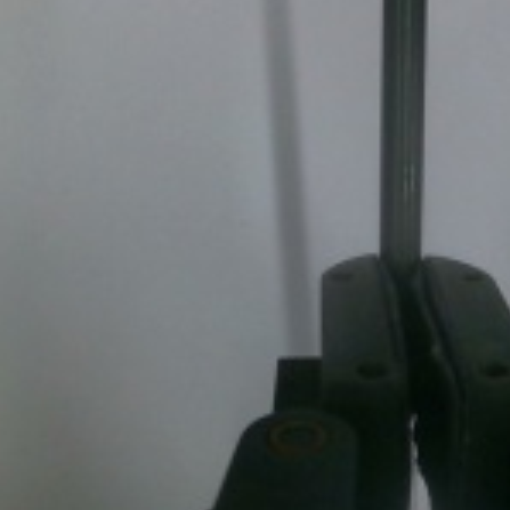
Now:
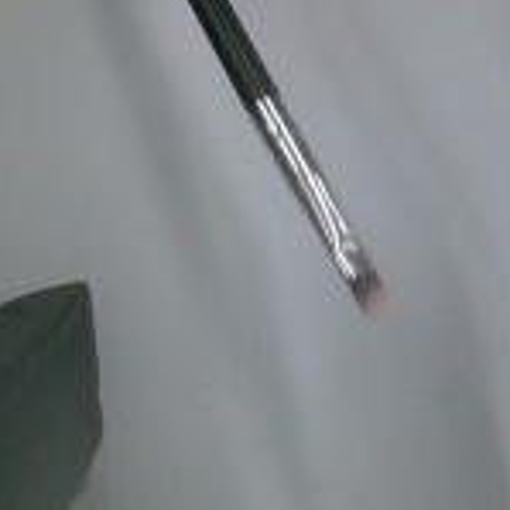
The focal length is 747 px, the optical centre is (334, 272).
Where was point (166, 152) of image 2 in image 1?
[269, 140]
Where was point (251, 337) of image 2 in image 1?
hidden
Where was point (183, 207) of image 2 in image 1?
[281, 198]
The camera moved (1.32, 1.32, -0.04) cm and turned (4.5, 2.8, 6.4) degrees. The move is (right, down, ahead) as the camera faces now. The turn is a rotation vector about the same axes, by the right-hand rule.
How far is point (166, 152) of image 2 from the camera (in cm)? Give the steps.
Same point in image 1: (269, 140)
Lens distortion: small
With the camera's turn undone = (269, 140) rotated by (-4.5, -2.8, -6.4) degrees = (222, 209)
Shift in y = 209 - 152 = 57 px
Pixels from centre = 209 - 272 = -63 px
Depth = (focal length × move down - pixels from centre × move ahead) / shift = (747 × 1.32 - (-63) × (-0.04)) / 57 = (986.04 - 2.52) / 57 = 983.52 / 57 = 17.3 cm
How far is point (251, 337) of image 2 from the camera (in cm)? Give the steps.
Same point in image 1: hidden, so can't triangulate
Depth ≈ 16.5 cm
